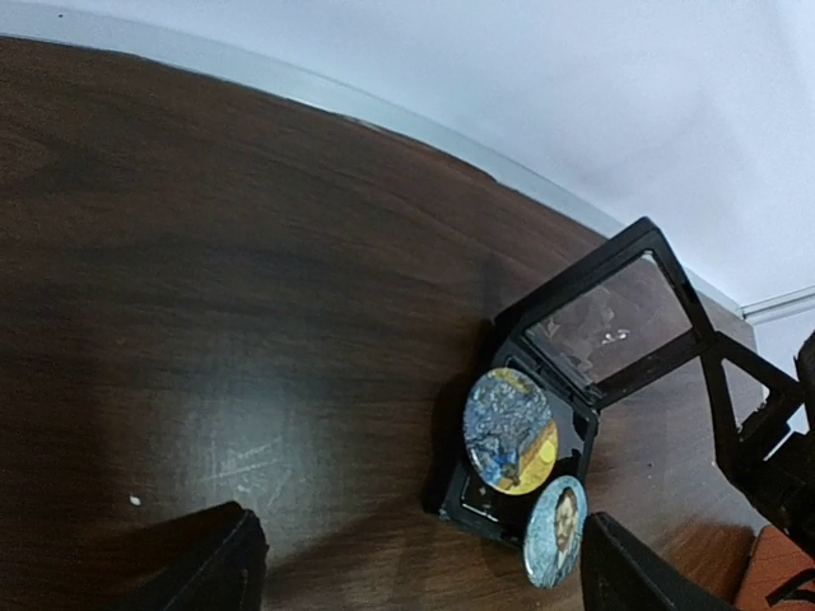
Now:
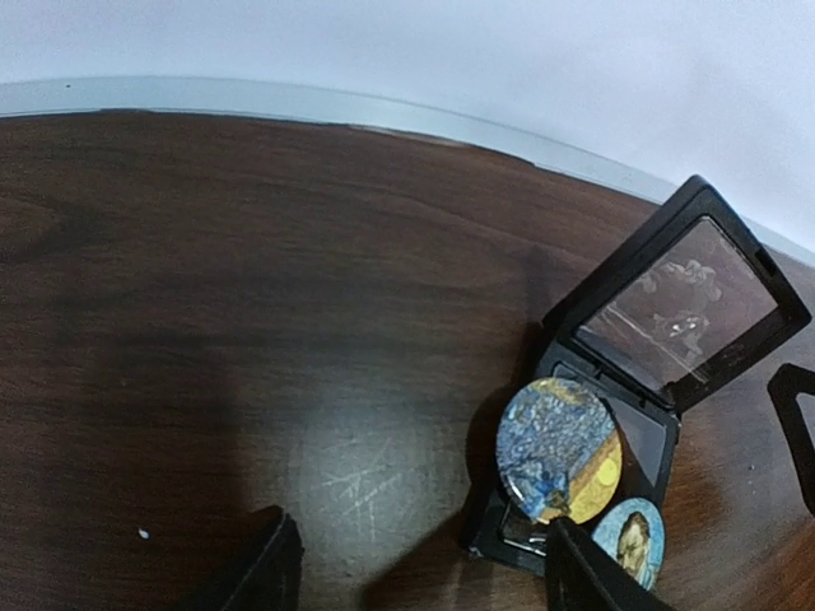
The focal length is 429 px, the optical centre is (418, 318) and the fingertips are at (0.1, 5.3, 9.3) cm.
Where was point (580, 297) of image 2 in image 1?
[535, 302]
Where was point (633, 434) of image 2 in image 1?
[562, 423]
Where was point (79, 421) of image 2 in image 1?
[67, 380]
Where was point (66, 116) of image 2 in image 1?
[66, 48]
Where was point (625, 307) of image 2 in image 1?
[569, 315]
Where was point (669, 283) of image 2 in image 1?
[608, 299]
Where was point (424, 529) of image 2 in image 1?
[394, 495]
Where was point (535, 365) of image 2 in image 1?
[492, 357]
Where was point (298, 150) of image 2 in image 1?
[301, 132]
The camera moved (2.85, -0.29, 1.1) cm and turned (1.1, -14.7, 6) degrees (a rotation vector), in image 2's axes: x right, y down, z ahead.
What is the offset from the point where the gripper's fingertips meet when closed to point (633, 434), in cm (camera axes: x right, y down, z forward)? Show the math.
Same point in image 1: (562, 423)
Lens distortion: too large to triangulate
Depth ≈ 13.0 cm
Right of the camera ≈ 7.3 cm
Down from the camera ≈ 4.0 cm
From the fingertips = (right, down, depth) - fingertips = (7.3, 4.0, 13.0) - (0.1, 5.3, 9.3) = (7.2, -1.3, 3.7) cm
Between the fingers? no
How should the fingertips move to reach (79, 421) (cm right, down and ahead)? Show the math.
Same point in image 1: (67, 380)
Lens distortion: too large to triangulate
Depth ≈ 8.5 cm
Right of the camera ≈ -8.8 cm
Down from the camera ≈ 2.7 cm
From the fingertips = (right, down, depth) - fingertips = (-8.8, 2.7, 8.5) - (0.1, 5.3, 9.3) = (-8.9, -2.6, -0.8) cm
Between the fingers? no
